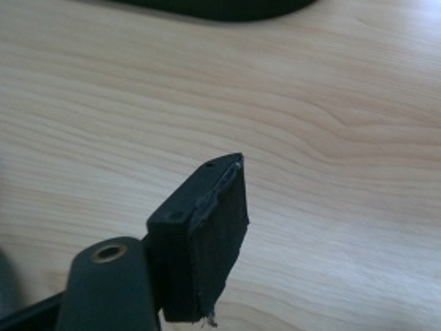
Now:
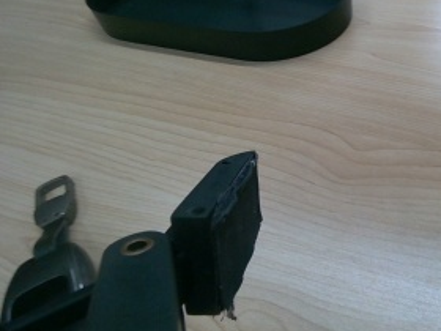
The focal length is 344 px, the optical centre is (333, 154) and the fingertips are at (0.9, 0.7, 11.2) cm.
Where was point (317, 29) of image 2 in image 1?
out of view
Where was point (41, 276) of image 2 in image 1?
out of view
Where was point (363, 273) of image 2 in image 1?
[359, 268]
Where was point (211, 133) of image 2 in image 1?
[172, 102]
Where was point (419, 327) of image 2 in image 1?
[428, 330]
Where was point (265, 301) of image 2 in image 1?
[243, 305]
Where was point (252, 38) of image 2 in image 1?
out of view
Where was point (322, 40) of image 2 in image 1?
[300, 1]
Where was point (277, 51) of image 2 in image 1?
[250, 11]
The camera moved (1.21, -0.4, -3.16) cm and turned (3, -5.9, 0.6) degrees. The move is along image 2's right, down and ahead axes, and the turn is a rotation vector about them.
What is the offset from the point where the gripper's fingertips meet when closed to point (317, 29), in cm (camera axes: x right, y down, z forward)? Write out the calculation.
Same point in image 1: out of view, so can't triangulate
Estimated depth ≈ 29.6 cm
Right of the camera = (x - centre x) · depth / focal length = (317 - 333) · 29.6 / 344 = -1.4 cm
Down from the camera = (y - centre y) · depth / focal length = (29 - 154) · 29.6 / 344 = -10.8 cm
Offset = (right, down, depth) - fingertips = (-1.4, -10.8, 29.6) - (0.9, 0.7, 11.2) = (-2.3, -11.5, 18.4) cm
Would the fingertips close on that exact spot? no
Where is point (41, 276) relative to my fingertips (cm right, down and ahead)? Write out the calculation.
Same point in image 1: out of view, so can't triangulate
Estimated depth ≈ 17.0 cm
Right of the camera ≈ -14.6 cm
Down from the camera ≈ 6.1 cm
Offset = (right, down, depth) - fingertips = (-14.6, 6.1, 17.0) - (0.9, 0.7, 11.2) = (-15.5, 5.4, 5.8) cm
Would the fingertips close on that exact spot? no
